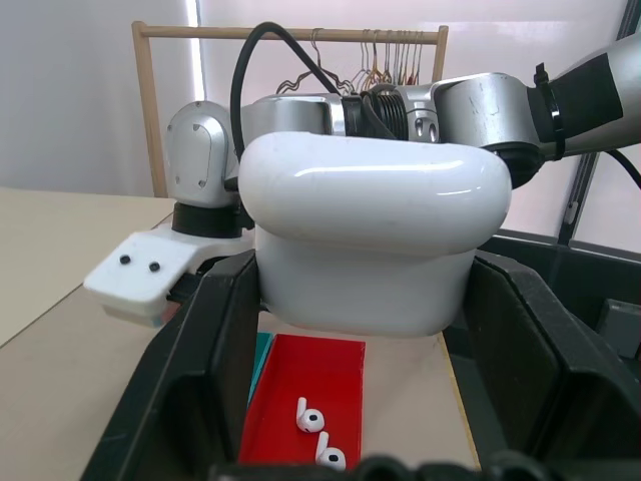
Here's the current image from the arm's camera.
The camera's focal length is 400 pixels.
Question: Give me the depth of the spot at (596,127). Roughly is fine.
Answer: 25 cm

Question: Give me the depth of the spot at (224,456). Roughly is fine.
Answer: 7 cm

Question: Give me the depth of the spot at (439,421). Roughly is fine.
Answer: 28 cm

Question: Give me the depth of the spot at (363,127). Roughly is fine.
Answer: 25 cm

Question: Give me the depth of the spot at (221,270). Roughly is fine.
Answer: 9 cm

